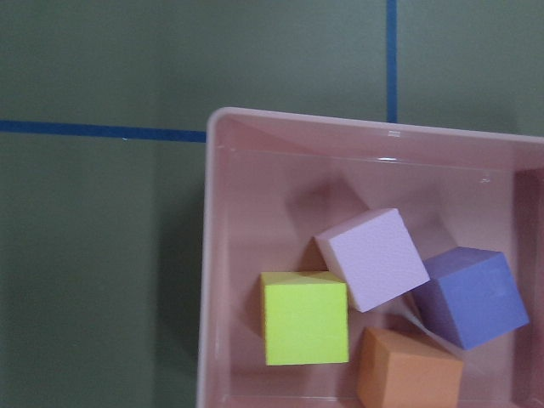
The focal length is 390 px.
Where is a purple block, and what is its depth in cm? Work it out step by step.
Location: (469, 303)
Edge pixels: (448, 250), (484, 341)
Apparent span = sqrt((484 - 448)^2 + (341 - 250)^2) = 98 px
Actual span: about 8.5 cm
Distance from the camera = focal length * actual span / apparent span = 390 * 8.5 / 98 = 33.8 cm
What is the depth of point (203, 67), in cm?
37.0
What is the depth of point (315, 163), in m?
0.37
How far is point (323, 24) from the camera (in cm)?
37.9
